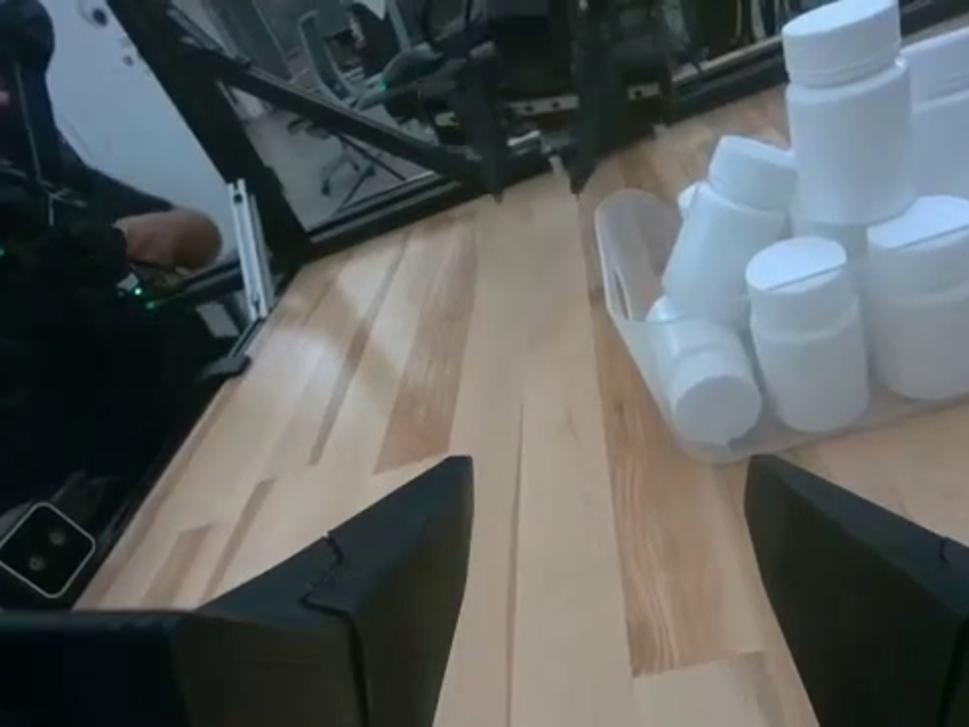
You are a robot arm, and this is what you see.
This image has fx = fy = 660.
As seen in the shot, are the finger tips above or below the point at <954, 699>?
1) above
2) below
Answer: 1
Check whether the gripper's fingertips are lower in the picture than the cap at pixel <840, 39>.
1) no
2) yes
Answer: 2
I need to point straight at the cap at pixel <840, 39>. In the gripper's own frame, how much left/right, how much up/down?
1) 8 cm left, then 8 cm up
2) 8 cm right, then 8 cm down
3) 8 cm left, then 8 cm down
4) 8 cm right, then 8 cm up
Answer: 4
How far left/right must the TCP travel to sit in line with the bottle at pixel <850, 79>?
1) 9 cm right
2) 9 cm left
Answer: 1
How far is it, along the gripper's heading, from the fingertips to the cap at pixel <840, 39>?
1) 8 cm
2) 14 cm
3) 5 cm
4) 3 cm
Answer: 2
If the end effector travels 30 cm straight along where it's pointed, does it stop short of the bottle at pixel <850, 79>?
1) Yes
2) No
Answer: 2
